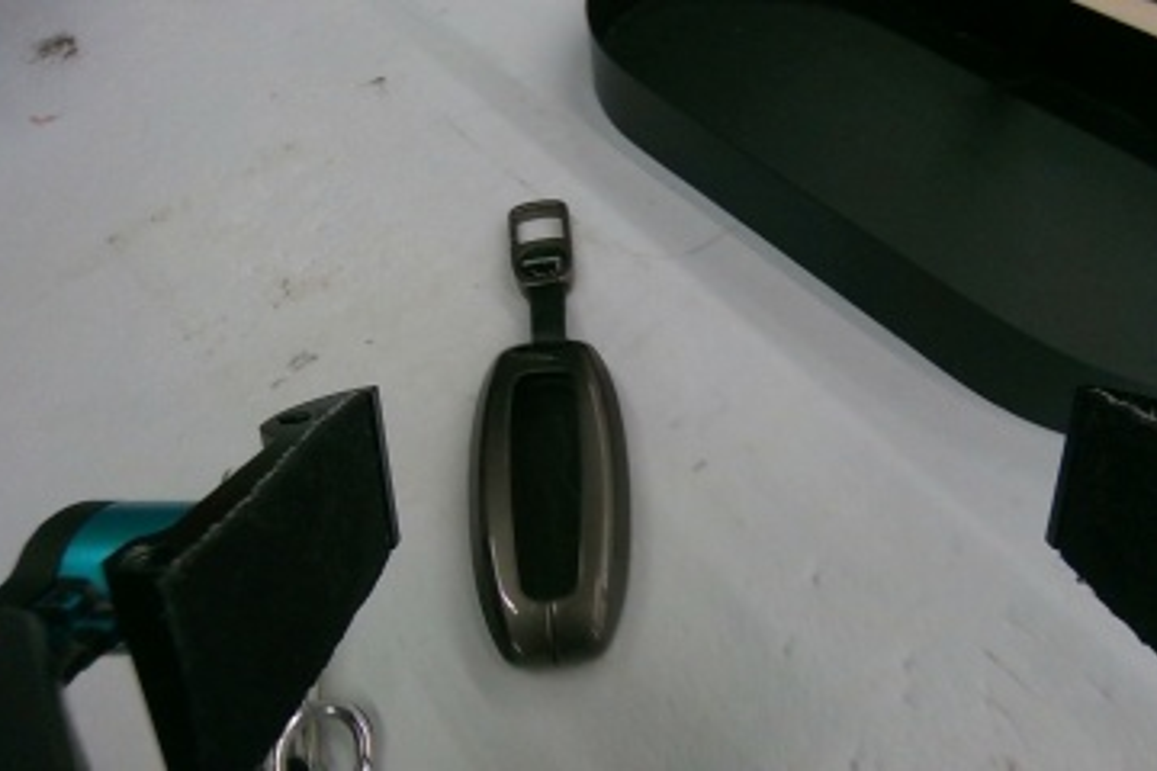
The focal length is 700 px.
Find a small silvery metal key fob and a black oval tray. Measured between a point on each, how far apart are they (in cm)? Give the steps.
Small silvery metal key fob: pixel (547, 448), depth: about 18.3 cm
Black oval tray: pixel (1036, 184), depth: about 25.3 cm
Gap in the image plane: about 19.0 cm
Depth gap = 25.3 - 18.3 = 7.0 cm
Total distance = sqrt(gap in the image plane^2 + depth gap^2) = sqrt(19.0^2 + 7.0^2) = 20.2 cm
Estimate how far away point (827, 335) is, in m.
0.219
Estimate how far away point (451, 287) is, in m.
0.230
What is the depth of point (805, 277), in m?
0.232
